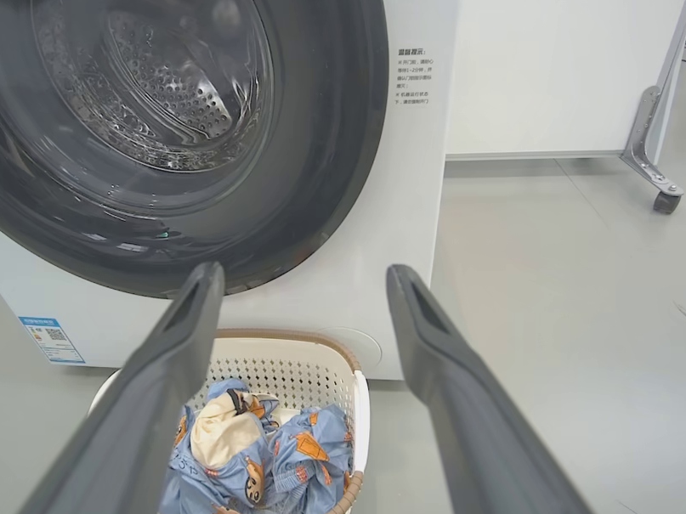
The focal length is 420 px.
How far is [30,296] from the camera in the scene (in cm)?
51.8

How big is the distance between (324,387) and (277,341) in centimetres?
9.0

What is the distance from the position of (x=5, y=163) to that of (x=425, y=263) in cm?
45.5

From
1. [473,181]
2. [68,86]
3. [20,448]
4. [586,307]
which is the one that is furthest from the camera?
[473,181]

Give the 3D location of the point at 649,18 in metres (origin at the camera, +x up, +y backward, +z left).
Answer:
(0.492, -0.895, -0.628)

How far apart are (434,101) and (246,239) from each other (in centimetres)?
21.4

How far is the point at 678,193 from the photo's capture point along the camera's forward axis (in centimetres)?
96.0

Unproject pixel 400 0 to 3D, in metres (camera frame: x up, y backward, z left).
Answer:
(0.193, -0.310, -0.043)

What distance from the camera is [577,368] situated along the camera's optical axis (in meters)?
0.66

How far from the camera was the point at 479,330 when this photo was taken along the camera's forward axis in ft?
2.36

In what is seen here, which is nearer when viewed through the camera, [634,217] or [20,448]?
[20,448]

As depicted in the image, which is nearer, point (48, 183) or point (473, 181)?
point (48, 183)

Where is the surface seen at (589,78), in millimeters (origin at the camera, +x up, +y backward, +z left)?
(396, -967, -541)

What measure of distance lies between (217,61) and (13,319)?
2.273ft

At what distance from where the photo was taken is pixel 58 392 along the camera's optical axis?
600 millimetres

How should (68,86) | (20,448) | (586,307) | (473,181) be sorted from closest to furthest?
1. (68,86)
2. (20,448)
3. (586,307)
4. (473,181)

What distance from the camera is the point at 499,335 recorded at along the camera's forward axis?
712mm

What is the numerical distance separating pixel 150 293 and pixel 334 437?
25.8 cm

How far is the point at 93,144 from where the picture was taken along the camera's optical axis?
39.7cm

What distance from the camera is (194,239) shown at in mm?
419

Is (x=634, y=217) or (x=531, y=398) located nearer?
(x=531, y=398)

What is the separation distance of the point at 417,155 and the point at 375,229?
89 millimetres

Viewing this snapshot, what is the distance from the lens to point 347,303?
0.51 meters
